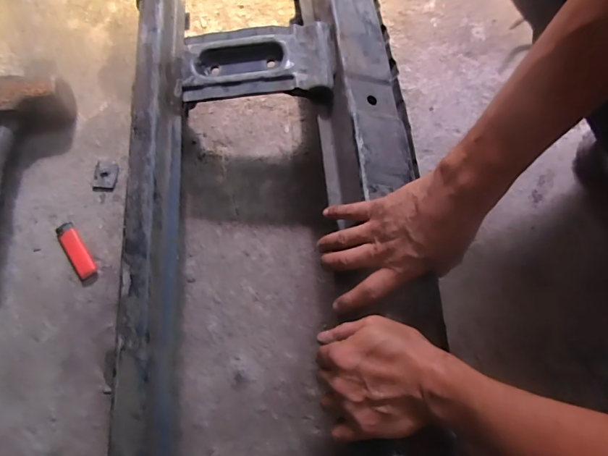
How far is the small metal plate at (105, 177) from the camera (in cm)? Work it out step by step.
Endpoints: (105, 160), (105, 191)
True size ≈ 4.3 cm
Size in pixels = 191 − 160 = 31 px
Focal length ≈ 410 px
Distance = focal length × true size / size in pixels = 410 × 4.3 / 31 = 56.9 cm
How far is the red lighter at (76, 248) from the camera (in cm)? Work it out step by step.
Endpoints: (61, 225), (91, 276)
True size ≈ 7.8 cm
Size in pixels = √((91 − 61)² + (276 − 225)²) = 59 px
Distance = focal length × true size / size in pixels = 410 × 7.8 / 59 = 54.2 cm
